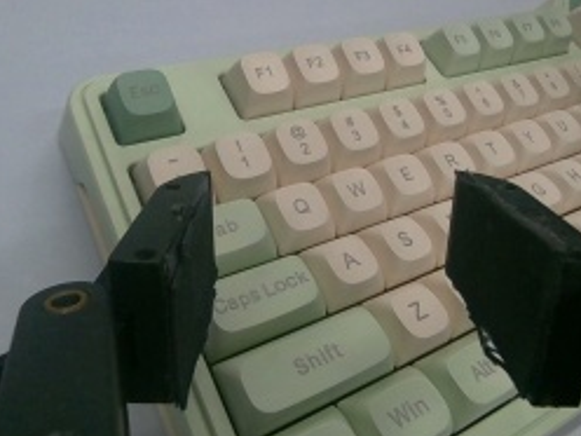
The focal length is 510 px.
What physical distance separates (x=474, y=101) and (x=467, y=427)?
0.107m

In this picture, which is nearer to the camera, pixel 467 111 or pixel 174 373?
pixel 174 373

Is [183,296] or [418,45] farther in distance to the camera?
[418,45]

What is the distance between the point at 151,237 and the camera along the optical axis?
0.248ft

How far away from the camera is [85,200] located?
15.3cm

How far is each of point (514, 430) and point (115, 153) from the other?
4.84 inches

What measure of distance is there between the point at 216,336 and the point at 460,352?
0.195 feet

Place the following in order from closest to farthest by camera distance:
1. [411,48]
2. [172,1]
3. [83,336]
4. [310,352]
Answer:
1. [83,336]
2. [310,352]
3. [411,48]
4. [172,1]

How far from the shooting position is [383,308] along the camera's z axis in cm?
12.6

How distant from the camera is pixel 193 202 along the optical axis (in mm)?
87

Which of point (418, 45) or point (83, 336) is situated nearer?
point (83, 336)

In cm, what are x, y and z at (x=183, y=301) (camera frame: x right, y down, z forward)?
(-1.6, 1.2, 7.6)

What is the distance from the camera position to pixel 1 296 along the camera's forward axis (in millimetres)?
137

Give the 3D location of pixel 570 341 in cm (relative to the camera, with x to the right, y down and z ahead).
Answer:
(4.0, 1.7, 7.3)

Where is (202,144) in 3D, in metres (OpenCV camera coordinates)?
(-0.025, -0.021, 0.145)

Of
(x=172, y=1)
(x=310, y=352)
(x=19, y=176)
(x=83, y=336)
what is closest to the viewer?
(x=83, y=336)

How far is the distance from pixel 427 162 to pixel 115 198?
9.3 centimetres

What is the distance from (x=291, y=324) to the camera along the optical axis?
0.397 feet

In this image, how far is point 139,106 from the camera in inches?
5.33

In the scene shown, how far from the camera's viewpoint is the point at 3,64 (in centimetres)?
18.3

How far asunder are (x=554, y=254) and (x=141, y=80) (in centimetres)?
11.2

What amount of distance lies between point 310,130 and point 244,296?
0.056m

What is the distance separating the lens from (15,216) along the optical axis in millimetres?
151
